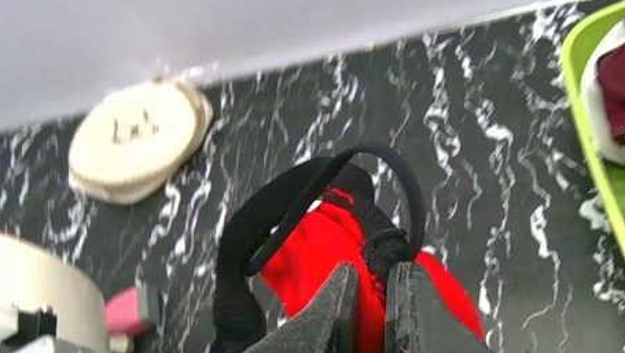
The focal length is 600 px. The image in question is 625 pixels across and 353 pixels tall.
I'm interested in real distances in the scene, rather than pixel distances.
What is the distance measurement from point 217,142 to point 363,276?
0.630 meters

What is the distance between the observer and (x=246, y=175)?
0.710 meters

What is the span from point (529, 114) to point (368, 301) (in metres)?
0.510

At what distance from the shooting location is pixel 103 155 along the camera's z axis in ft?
2.531

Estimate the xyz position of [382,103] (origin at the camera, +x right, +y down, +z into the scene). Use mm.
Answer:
(82, -83, 689)

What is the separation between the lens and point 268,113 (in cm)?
75.8

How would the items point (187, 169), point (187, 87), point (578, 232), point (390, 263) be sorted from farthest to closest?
1. point (187, 87)
2. point (187, 169)
3. point (578, 232)
4. point (390, 263)

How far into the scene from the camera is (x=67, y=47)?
0.855 metres

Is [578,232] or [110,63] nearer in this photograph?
[578,232]

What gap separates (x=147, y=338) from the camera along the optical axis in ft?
2.060

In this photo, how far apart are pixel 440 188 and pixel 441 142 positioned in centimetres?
6.0

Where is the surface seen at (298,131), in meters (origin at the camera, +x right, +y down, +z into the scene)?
(-0.013, -0.052, 0.716)

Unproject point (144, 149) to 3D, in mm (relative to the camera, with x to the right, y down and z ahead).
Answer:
(-199, -32, 770)

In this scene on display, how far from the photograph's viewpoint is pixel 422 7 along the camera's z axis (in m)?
0.730

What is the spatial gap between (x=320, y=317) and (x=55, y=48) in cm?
85.1

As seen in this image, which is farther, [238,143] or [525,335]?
[238,143]

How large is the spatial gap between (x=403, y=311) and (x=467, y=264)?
1.455ft

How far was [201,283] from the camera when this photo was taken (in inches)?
25.25

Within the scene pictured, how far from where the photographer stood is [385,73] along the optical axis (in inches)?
28.23

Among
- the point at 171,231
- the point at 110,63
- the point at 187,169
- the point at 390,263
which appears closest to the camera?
the point at 390,263

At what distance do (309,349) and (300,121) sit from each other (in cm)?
64.5

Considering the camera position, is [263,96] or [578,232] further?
[263,96]

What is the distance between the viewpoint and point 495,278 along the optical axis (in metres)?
0.508
